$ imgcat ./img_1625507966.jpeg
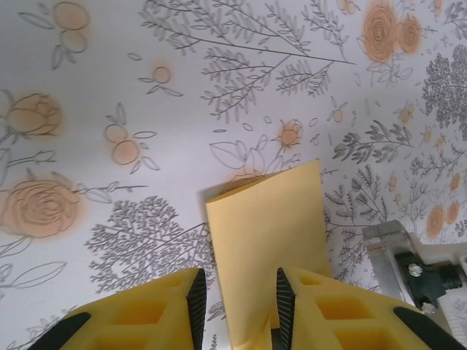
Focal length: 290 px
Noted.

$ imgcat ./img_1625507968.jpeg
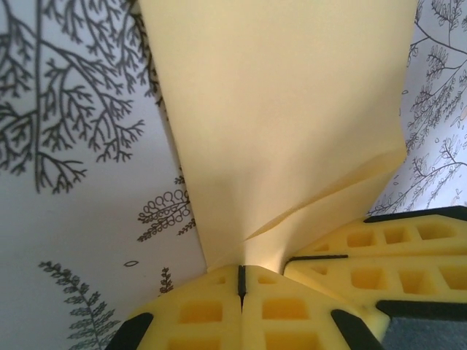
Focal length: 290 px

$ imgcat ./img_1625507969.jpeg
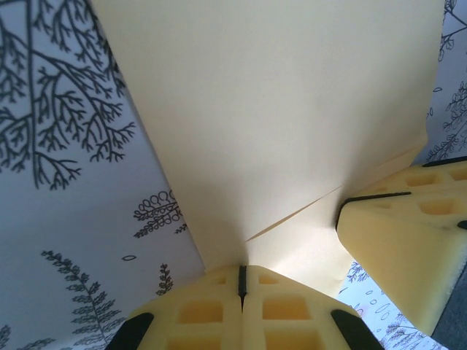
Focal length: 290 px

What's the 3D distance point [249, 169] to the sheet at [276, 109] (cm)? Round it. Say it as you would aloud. Two centimetres
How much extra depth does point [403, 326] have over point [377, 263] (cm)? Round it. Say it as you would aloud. Ten centimetres
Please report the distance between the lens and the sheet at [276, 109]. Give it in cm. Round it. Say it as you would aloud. Seven centimetres
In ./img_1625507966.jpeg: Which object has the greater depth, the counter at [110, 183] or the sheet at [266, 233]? The sheet
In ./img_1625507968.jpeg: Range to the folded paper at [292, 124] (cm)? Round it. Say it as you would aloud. Eight centimetres
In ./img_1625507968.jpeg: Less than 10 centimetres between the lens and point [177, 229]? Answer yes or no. Yes
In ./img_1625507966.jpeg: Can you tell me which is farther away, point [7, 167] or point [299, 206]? Point [299, 206]
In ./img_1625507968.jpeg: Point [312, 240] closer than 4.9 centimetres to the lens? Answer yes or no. No
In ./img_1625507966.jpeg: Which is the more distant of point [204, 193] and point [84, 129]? Point [204, 193]
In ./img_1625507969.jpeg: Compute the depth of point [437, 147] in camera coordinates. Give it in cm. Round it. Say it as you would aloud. Twelve centimetres
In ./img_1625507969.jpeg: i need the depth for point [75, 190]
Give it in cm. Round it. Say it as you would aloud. Six centimetres
